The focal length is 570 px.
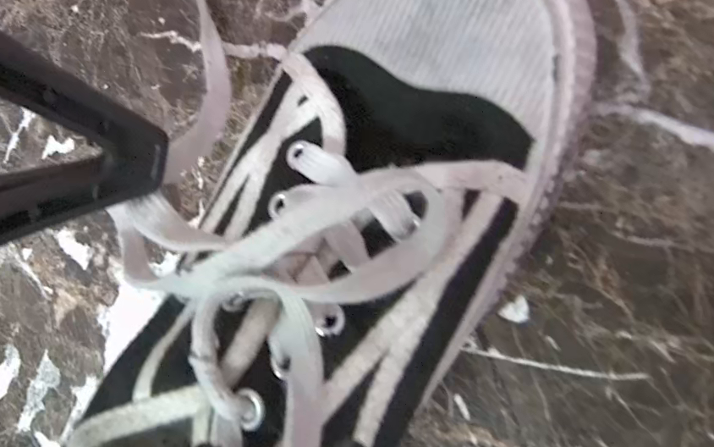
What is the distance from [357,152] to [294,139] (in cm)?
2.0

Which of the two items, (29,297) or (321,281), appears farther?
(29,297)

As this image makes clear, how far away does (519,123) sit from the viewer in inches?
5.94

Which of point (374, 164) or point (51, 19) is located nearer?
point (374, 164)

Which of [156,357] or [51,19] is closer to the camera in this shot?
[156,357]

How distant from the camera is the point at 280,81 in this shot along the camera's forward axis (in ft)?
0.583

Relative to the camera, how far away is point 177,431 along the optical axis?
0.146 metres

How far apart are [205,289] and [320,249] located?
0.032 meters

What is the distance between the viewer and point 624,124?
180mm

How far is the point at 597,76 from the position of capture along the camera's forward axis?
18.2 cm

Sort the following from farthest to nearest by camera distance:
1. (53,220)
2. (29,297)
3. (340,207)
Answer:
1. (29,297)
2. (340,207)
3. (53,220)

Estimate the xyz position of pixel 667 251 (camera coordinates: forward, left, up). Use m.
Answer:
(0.175, -0.085, -0.006)

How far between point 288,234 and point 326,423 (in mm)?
45

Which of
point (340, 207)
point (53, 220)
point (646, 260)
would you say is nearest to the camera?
point (53, 220)

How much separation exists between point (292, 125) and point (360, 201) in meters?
0.038

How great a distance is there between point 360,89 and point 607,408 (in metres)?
0.109

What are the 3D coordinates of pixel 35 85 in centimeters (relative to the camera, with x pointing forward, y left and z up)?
(11.2, 7.0, 2.8)

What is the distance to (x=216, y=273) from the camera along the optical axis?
0.471 ft

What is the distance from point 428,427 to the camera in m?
0.195

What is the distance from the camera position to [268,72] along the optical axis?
22.1cm

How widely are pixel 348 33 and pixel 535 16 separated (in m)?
0.052

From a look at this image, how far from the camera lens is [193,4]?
23.5 cm

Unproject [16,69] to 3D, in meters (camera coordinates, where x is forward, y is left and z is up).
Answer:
(0.107, 0.071, 0.030)
